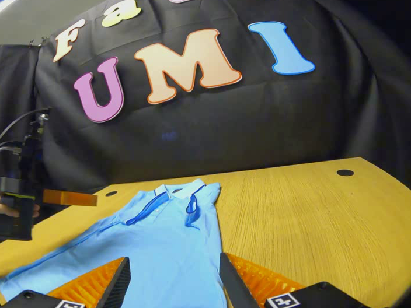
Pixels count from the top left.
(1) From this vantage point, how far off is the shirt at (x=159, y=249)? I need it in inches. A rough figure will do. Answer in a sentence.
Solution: It's 11 inches away.
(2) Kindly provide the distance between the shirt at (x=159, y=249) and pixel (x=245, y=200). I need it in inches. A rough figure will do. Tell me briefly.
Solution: roughly 9 inches
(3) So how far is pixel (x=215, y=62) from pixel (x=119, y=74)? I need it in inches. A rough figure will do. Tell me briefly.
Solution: Just about 15 inches.
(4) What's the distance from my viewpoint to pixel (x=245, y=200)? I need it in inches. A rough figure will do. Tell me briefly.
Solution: 16 inches from the camera.
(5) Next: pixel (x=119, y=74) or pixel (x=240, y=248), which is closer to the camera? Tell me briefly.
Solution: Looks like pixel (x=240, y=248).
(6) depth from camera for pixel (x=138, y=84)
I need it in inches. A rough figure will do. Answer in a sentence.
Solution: The depth is 26 inches.
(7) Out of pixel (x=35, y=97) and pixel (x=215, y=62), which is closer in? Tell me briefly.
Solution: Pixel (x=215, y=62), by the look of it.
